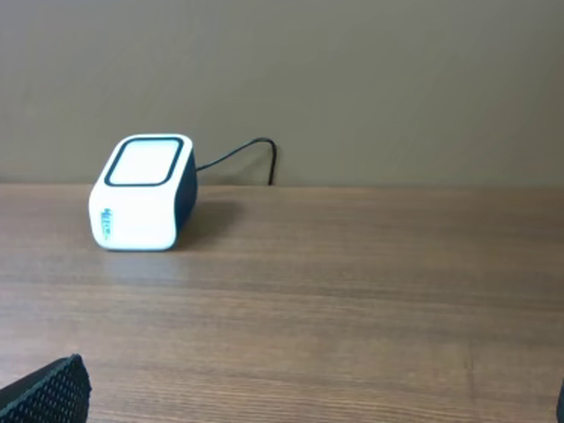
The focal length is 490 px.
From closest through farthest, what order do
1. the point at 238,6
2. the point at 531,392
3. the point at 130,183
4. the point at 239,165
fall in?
the point at 531,392
the point at 130,183
the point at 238,6
the point at 239,165

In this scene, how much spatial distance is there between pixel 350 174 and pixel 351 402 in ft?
1.157

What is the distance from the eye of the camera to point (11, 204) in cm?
64.9

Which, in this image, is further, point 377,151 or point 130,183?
point 377,151

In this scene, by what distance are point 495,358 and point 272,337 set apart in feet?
0.542

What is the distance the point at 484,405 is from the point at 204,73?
18.58 inches

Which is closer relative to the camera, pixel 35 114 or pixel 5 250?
pixel 5 250

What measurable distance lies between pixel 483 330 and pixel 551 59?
0.332m

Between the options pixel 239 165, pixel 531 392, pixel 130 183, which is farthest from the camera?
pixel 239 165

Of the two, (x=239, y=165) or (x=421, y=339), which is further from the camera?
(x=239, y=165)

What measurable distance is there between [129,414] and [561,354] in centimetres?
30.2

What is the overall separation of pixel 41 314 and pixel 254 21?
373mm

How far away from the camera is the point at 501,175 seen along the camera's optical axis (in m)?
0.587

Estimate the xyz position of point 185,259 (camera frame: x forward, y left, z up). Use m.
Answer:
(0.497, 0.094, -0.047)

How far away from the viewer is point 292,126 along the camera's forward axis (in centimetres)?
61.0

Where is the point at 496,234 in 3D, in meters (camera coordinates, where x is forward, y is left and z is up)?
(0.492, -0.224, -0.024)

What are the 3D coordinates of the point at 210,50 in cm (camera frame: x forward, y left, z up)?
(58.8, 8.3, 19.1)

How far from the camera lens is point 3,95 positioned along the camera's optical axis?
2.185 ft

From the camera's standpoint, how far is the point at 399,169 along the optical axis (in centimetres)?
60.9

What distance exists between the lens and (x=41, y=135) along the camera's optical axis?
2.240 ft

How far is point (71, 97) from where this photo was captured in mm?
649

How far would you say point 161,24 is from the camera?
585 millimetres

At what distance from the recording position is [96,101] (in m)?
0.646
